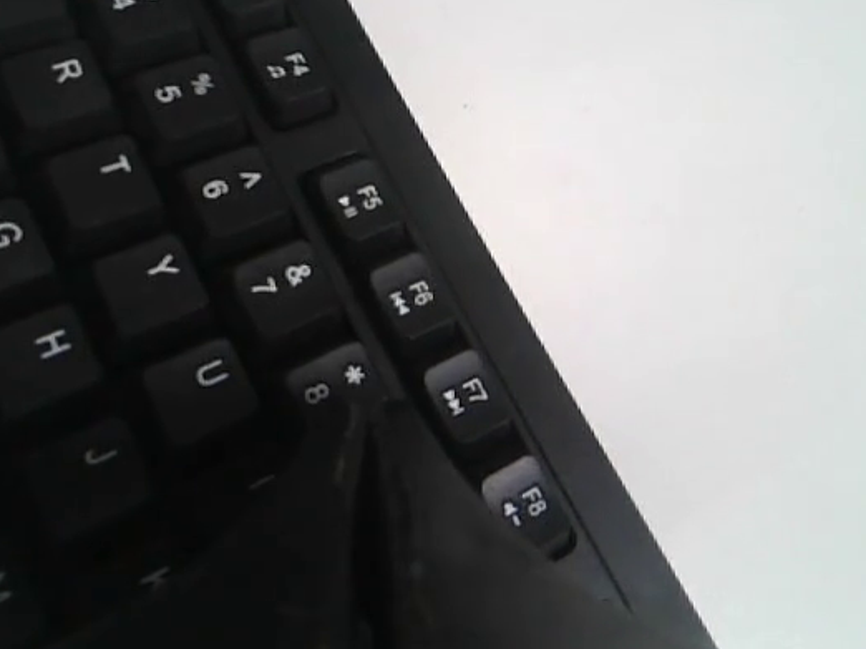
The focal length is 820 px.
Horizontally, the keyboard at pixel (145,216) is offset from the gripper to the left.
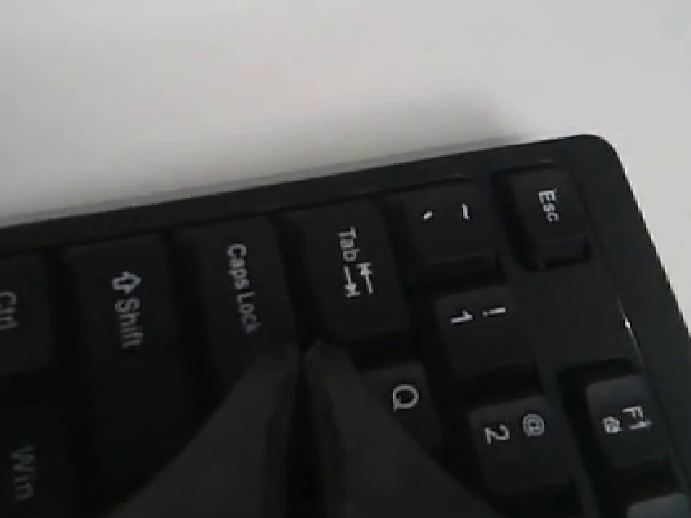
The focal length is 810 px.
Horizontally, the keyboard at pixel (32,367) is offset from the gripper to the left.
